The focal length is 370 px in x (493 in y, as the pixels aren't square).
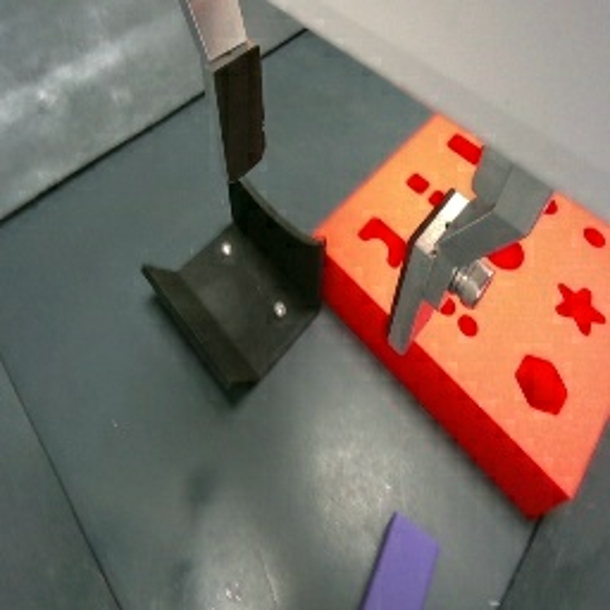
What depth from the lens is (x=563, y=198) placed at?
0.346m

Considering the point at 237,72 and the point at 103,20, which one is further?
the point at 103,20

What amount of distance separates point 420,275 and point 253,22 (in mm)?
516

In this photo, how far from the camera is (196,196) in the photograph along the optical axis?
1.347 feet

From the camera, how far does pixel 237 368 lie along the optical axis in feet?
0.971

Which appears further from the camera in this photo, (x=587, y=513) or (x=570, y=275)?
(x=570, y=275)

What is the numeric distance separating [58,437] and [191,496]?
0.117 meters

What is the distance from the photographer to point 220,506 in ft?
0.892

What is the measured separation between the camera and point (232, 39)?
143 millimetres

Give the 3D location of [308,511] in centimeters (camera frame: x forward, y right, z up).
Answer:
(27.1, 0.8, -11.3)

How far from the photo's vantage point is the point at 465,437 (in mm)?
284

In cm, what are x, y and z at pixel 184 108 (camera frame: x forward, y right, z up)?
(48.1, -14.8, 19.2)

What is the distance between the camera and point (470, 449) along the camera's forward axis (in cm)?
28.6

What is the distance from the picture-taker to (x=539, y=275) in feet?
1.006

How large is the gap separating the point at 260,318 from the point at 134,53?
30.8cm

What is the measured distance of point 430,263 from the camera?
0.104 m

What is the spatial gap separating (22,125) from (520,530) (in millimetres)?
542

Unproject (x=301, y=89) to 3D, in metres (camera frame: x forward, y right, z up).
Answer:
(0.505, 0.004, 0.221)

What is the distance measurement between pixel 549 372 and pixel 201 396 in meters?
0.270

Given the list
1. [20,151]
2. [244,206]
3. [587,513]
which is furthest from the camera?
[20,151]

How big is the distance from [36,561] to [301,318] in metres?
0.225

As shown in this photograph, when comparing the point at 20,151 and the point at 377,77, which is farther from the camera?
the point at 377,77

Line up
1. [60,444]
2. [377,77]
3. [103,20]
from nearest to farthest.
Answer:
[60,444], [103,20], [377,77]
